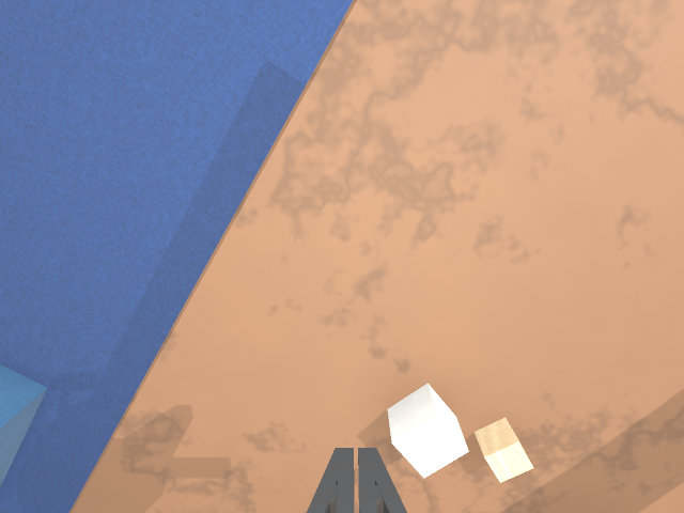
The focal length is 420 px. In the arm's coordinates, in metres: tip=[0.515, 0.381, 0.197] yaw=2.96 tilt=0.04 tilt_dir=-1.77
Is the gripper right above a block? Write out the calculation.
Block: at (502, 450)
Spot straight below the gripper: (353, 259)
Error right in the picture ≈ 0.088 m
Error up in the picture ≈ -0.113 m
Picture right, in the arm's axes = (cos(yaw), sin(yaw)) = (cos(2.96), sin(2.96)) = (-0.984, 0.181)
Picture up, in the arm's axes = (-sin(yaw), cos(yaw)) = (-0.181, -0.984)
Move = error right × picture right + error up × picture up = 0.088 × (-0.984, 0.181) + (-0.113) × (-0.181, -0.984) = (-0.066, 0.127) m
Goal = tip + move = (0.515, 0.381) + (-0.066, 0.127) = (0.449, 0.508) m
Distance to move = √((-0.066)² + 0.127²) = 0.143 m
Lined up (within 0.02 m)? 0.143 ≥ 0.02, so no
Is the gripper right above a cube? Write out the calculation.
Cube: at (425, 431)
Spot straight below the gripper: (353, 259)
Error right in the picture ≈ 0.040 m
Error up in the picture ≈ -0.091 m
Picture right, in the arm's axes = (cos(yaw), sin(yaw)) = (cos(2.96), sin(2.96)) = (-0.984, 0.181)
Picture up, in the arm's axes = (-sin(yaw), cos(yaw)) = (-0.181, -0.984)
Move = error right × picture right + error up × picture up = 0.040 × (-0.984, 0.181) + (-0.091) × (-0.181, -0.984) = (-0.023, 0.097) m
Goal = tip + move = (0.515, 0.381) + (-0.023, 0.097) = (0.492, 0.478) m
Distance to move = √((-0.023)² + 0.097²) = 0.100 m
Lined up (within 0.02 m)? 0.100 ≥ 0.02, so no
